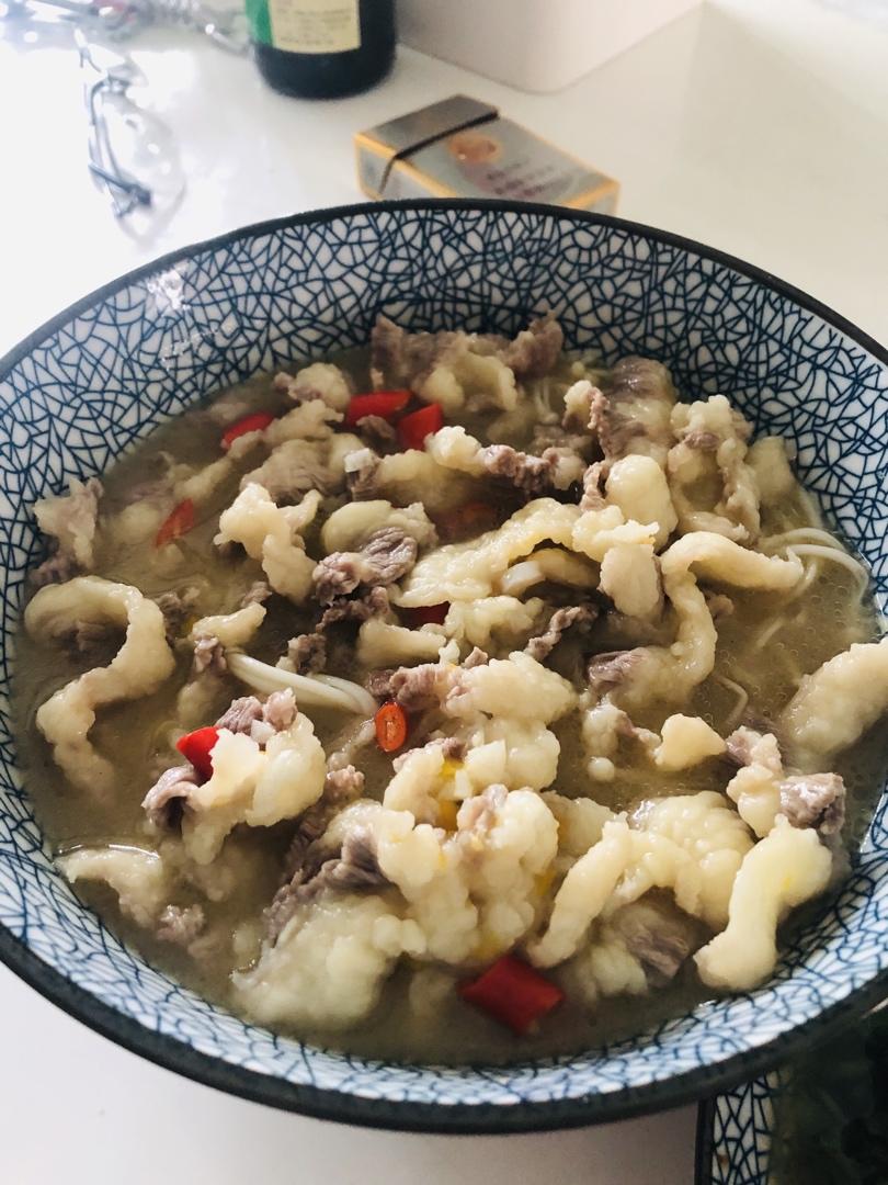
I want to know how far the cardboard box at (474, 159) is from the sliced beef at (444, 345).
9.6 cm.
I want to know how far the eyeglasses at (127, 137) is from the diced red pepper at (513, 993).
36.1 cm.
I want to know how far the point at (693, 777) is from the point at (493, 235).
16.7 cm.
I want to know how far the point at (179, 810) is from the point at (339, 678).
5.4 cm.
Can you tell how far the diced red pepper at (513, 993) is from the camera?
34.1 cm.
Report the depth difference of the eyeglasses at (127, 137) with respect to the point at (339, 678).
17.6 cm.
From where this photo was taken, how far away is the cardboard box at (474, 159)?
50.8 cm.
Give the depth of the sliced beef at (444, 345) relative to the camera.
44.2 cm.
